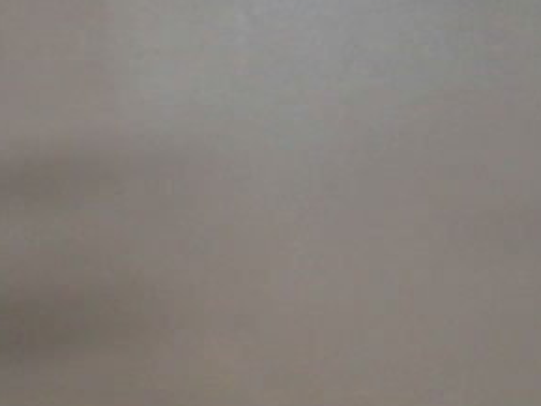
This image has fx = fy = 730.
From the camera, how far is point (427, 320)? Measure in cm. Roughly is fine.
Its depth is about 52 cm.

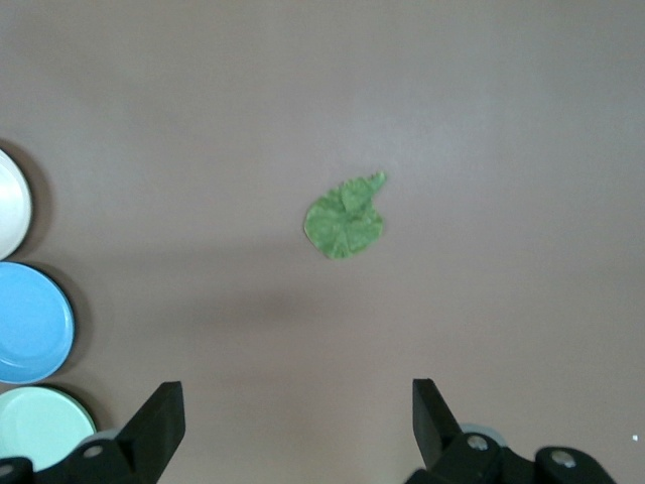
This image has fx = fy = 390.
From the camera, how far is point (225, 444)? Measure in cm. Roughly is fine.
Its depth is about 66 cm.

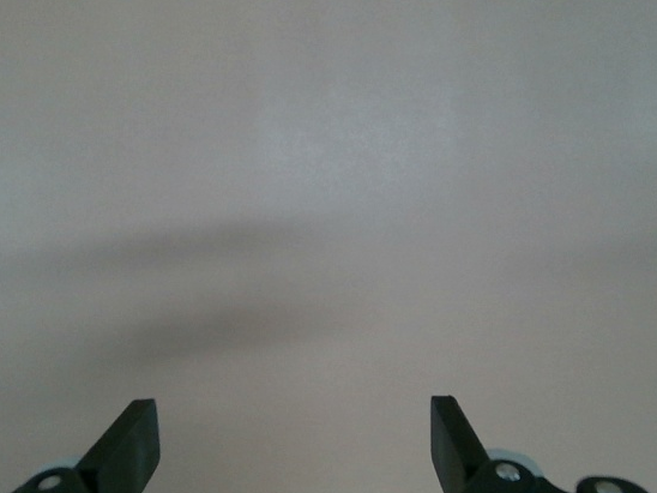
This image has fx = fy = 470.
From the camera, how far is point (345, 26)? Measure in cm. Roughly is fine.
Its depth is about 47 cm.

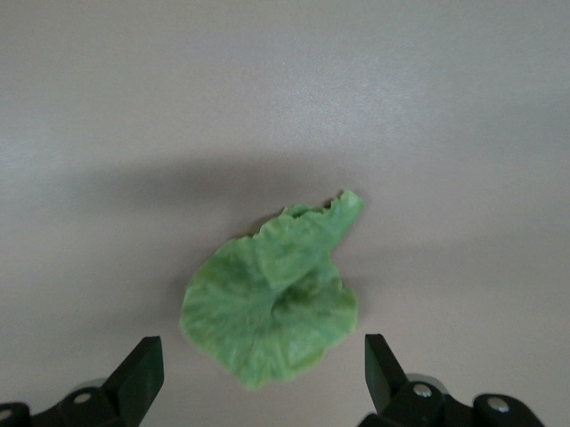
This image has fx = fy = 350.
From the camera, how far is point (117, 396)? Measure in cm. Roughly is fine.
Its depth is about 11 cm.

